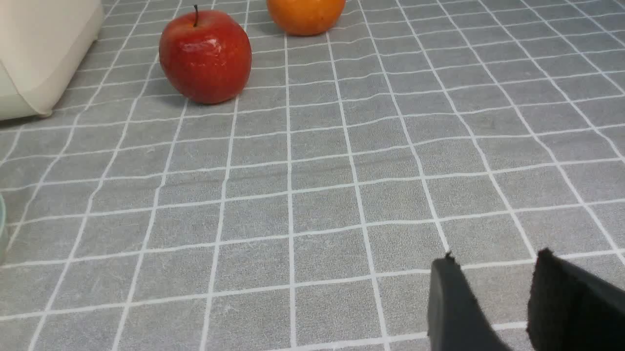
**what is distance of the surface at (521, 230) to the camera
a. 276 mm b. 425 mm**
a

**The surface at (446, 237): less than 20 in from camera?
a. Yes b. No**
a

